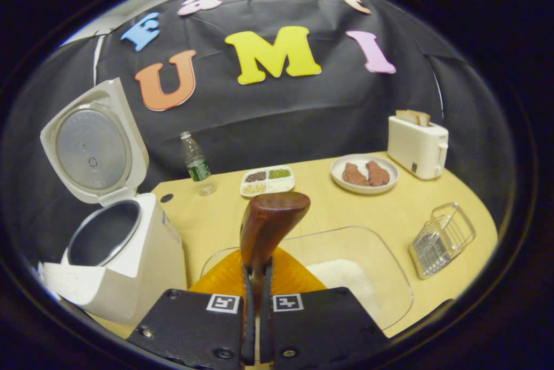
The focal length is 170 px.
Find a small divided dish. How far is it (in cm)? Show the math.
Pixel: (269, 179)
Edge pixels: (241, 185), (293, 176)
Apparent span = sqrt((293 - 241)^2 + (185 - 176)^2) = 53 px
Actual span: about 16.4 cm
Distance from the camera = focal length * actual span / apparent span = 170 * 16.4 / 53 = 52.6 cm
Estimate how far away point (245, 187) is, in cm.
51.0
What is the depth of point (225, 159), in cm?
74.1
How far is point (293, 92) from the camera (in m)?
0.588
